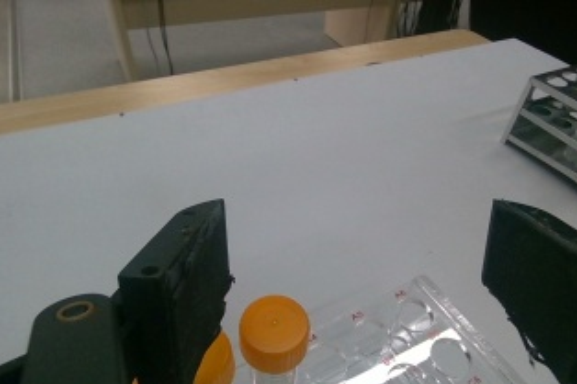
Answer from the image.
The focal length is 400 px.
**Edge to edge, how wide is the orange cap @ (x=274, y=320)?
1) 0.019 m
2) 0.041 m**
1)

